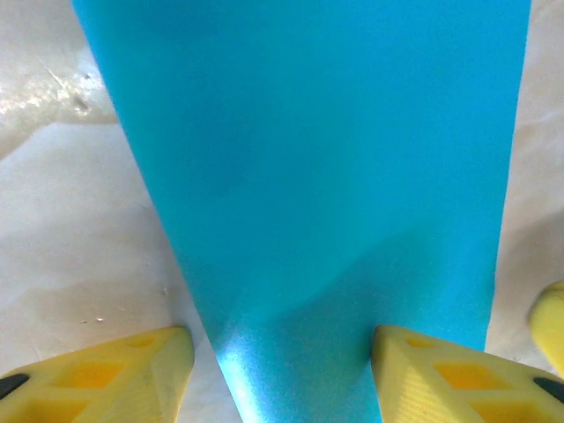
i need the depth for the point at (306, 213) roughly 0.080 m
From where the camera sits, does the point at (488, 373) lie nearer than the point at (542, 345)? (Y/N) Y
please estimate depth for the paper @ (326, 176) roughly 0.078 m
